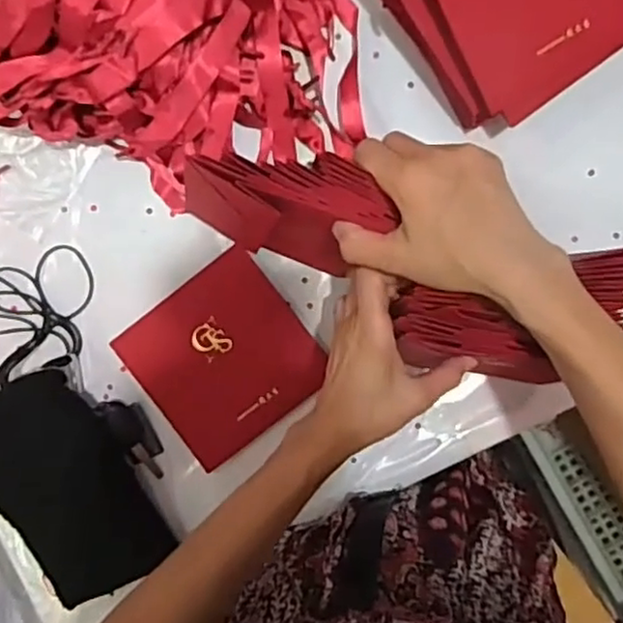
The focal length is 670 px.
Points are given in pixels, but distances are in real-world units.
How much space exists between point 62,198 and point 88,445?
20.8 centimetres

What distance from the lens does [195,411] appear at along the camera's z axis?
553 millimetres

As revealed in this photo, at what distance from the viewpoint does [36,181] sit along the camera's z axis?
0.552 m

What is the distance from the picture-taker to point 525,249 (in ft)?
1.270

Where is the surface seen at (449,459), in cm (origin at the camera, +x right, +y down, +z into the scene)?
(11.6, 12.5, 57.0)

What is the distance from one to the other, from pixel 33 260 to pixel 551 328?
414mm

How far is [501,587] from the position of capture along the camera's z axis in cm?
48.8

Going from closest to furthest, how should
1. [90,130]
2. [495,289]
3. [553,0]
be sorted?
[495,289] → [553,0] → [90,130]

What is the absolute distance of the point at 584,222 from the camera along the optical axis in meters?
0.563

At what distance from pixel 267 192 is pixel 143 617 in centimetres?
26.6

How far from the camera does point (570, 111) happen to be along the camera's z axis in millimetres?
555

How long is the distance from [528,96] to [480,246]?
0.599 ft

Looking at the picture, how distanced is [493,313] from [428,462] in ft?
0.667

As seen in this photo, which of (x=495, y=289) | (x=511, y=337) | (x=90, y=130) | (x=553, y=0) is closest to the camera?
(x=495, y=289)

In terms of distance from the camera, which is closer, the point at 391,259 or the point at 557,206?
the point at 391,259

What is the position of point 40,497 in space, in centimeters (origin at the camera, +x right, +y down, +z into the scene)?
(-21.8, 15.0, 52.6)

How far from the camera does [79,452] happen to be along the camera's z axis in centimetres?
52.6

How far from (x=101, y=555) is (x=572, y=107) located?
1.759 feet

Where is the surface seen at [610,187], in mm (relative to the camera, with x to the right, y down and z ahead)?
(244, -101, 560)

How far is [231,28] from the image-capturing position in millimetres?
502

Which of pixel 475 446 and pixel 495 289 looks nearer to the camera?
pixel 495 289

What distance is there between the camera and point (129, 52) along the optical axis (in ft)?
1.575

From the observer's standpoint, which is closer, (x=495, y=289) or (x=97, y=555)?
(x=495, y=289)
